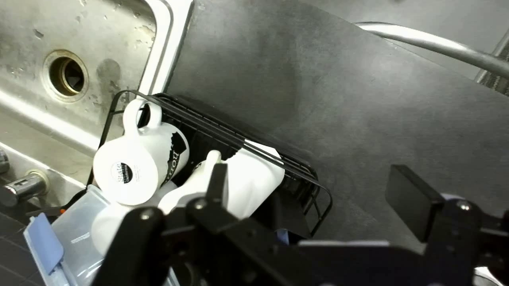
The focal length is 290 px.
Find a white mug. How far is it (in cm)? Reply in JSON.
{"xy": [138, 160], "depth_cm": 34.5}
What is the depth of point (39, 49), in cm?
65.3
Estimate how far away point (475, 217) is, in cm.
10.8
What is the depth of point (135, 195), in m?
0.357
